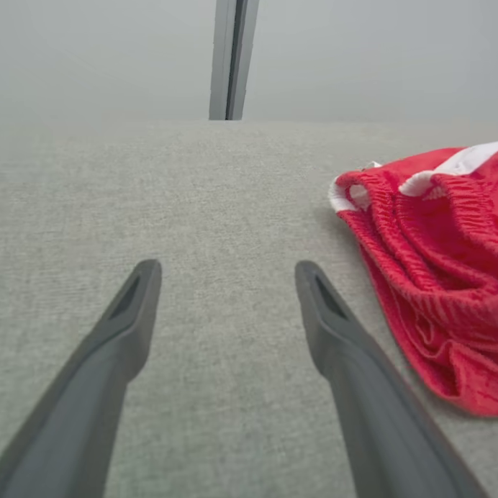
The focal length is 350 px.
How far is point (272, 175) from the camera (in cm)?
23.7
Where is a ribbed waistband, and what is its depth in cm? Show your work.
Location: (471, 235)
Endpoints: (402, 295), (494, 228)
Size in the image = √((494 - 402)² + (295 - 228)²) = 114 px
Physical size ≈ 5.2 cm
Distance from the camera = focal length · physical size / size in the image = 350 · 5.2 / 114 = 16.0 cm
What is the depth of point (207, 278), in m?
0.162
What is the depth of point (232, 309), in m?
0.151
